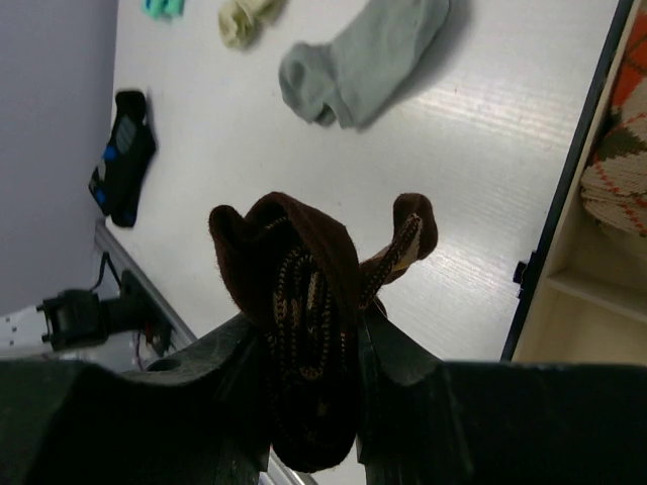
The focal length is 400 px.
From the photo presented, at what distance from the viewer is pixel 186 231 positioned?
57.5 centimetres

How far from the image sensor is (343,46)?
33.1 centimetres

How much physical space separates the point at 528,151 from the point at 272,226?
7.85 inches

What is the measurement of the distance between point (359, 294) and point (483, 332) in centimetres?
19.8

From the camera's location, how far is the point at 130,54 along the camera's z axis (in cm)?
67.0

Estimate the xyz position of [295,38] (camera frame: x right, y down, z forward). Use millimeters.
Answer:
(-35, -195, 382)

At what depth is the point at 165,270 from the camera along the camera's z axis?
63.9 cm

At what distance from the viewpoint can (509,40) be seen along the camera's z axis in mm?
247

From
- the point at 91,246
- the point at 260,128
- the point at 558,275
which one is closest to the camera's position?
the point at 558,275

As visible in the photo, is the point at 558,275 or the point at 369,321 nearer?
the point at 369,321

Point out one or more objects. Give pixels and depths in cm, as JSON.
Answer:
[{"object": "rolled orange argyle sock", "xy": [619, 162], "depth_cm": 16.1}]

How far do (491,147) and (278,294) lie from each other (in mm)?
209

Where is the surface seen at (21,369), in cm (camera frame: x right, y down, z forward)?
(-2.7, 1.1, 3.4)

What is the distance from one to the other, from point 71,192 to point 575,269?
90.5 centimetres

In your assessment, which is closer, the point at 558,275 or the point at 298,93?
the point at 558,275

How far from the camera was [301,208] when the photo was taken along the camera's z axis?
10.7cm

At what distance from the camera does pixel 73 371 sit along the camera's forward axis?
0.111 ft

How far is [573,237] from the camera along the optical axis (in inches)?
8.41
